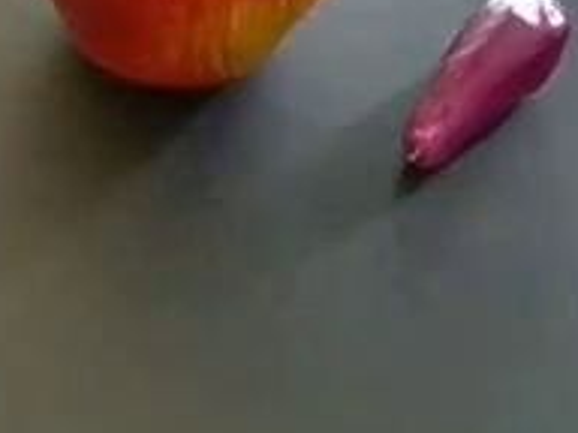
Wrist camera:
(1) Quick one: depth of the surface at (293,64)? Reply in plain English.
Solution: That's 25.2 cm.
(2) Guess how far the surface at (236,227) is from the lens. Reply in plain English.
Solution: It's 22.1 cm away.
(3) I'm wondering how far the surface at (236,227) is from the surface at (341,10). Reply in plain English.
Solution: Looks like 7.8 cm.
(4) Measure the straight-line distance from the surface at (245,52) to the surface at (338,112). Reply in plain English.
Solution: Roughly 3.9 cm in a straight line.
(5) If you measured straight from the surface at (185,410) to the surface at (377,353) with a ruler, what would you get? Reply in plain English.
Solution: I get 4.3 cm.
